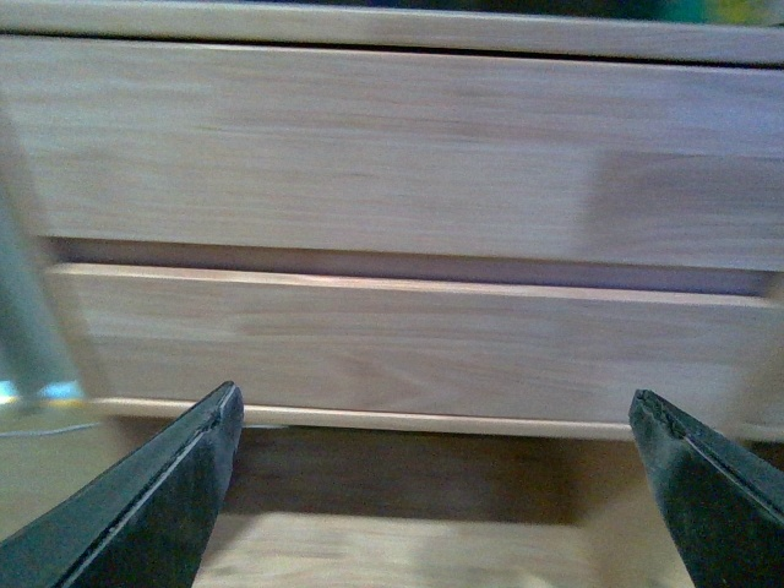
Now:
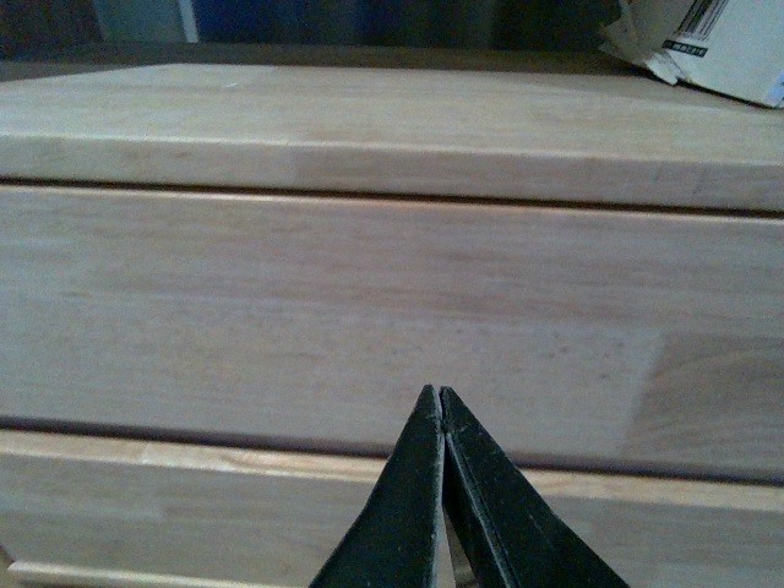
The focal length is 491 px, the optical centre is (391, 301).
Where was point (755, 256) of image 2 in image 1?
[648, 90]
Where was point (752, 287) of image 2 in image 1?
[649, 113]
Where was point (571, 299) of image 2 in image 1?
[538, 124]
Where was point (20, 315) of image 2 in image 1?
[165, 147]
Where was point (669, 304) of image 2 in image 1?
[599, 127]
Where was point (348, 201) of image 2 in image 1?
[399, 53]
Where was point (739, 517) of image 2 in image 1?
[656, 306]
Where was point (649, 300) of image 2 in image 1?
[587, 125]
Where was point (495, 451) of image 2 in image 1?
on the gripper
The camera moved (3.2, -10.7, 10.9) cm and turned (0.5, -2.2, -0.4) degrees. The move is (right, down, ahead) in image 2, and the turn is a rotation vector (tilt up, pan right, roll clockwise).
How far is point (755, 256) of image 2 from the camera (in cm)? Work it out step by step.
In image 1: (648, 90)
Lens distortion: small
Corrected for the turn = (648, 90) rotated by (-0.5, 2.2, 0.4) degrees = (673, 93)
Parallax in y = 93 − 256 = -163 px
Pixels from centre = 93 − 301 = -208 px
Depth = (focal length × move down − pixels from centre × move ahead) ÷ parallax = (491 × (-10.7) − (-208) × 10.9) ÷ (-163) = (-5253.7 − (-2267.2)) ÷ (-163) = -2986.5 ÷ (-163) = 18.3 cm
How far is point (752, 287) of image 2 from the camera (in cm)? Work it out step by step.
In image 1: (649, 113)
Lens distortion: small
Corrected for the turn = (649, 113) rotated by (-0.5, 2.2, 0.4) degrees = (674, 116)
Parallax in y = 116 − 287 = -171 px
Pixels from centre = 116 − 301 = -185 px
Depth = (focal length × move down − pixels from centre × move ahead) ÷ parallax = (491 × (-10.7) − (-185) × 10.9) ÷ (-171) = (-5253.7 − (-2016.5)) ÷ (-171) = -3237.2 ÷ (-171) = 18.9 cm
